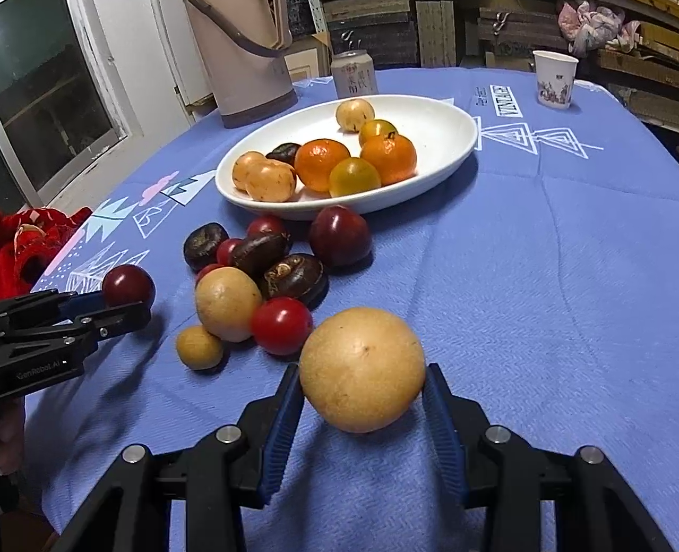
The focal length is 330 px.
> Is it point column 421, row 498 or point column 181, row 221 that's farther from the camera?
point column 181, row 221
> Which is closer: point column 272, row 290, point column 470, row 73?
point column 272, row 290
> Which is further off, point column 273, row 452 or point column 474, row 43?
point column 474, row 43
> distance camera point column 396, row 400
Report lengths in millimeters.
99
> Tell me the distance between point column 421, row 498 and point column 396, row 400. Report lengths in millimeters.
53
